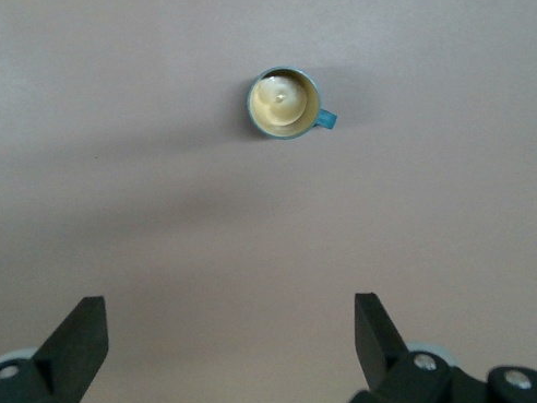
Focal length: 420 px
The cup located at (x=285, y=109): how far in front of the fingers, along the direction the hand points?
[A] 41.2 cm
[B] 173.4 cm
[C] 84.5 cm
A
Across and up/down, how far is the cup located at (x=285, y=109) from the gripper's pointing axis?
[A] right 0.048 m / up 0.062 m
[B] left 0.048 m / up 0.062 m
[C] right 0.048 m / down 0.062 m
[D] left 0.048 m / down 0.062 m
A
